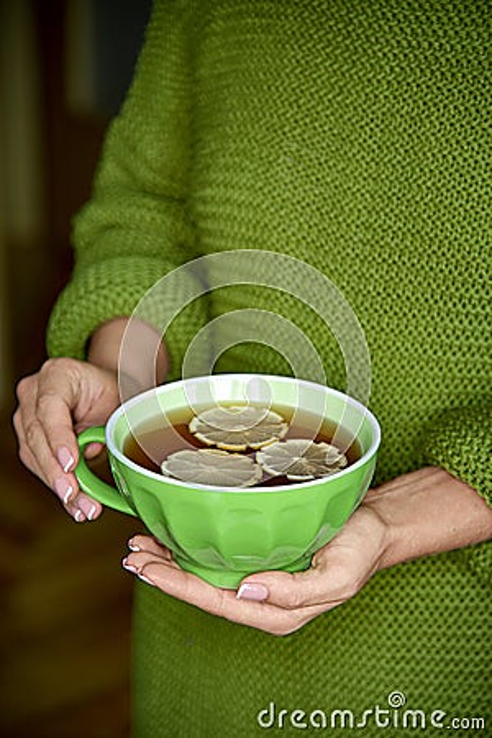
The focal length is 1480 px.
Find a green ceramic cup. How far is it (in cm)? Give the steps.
Position in the image: (233, 512)
Endpoints: (79, 479), (368, 482)
Span in the image = sqrt((368 - 79)^2 + (482 - 479)^2) = 289 px
Real span: about 15.1 cm
Distance from the camera = focal length * real span / span in the image = 1480 * 15.1 / 289 = 77.3 cm
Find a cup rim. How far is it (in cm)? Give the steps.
Position in the image: (240, 376)
Endpoints: (105, 432), (378, 435)
Span in the image = sqrt((378 - 105)^2 + (435 - 432)^2) = 273 px
Real span: about 15.0 cm
Distance from the camera = focal length * real span / span in the image = 1480 * 15.0 / 273 = 81.3 cm
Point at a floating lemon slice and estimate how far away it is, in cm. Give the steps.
Position in the image: (212, 468)
Endpoints: (163, 463), (261, 473)
Span in the image = sqrt((261 - 163)^2 + (473 - 463)^2) = 99 px
Real span: about 5.3 cm
Distance from the camera = focal length * real span / span in the image = 1480 * 5.3 / 99 = 79.2 cm
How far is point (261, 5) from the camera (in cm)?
92.0
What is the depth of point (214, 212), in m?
0.951
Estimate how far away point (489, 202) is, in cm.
85.4
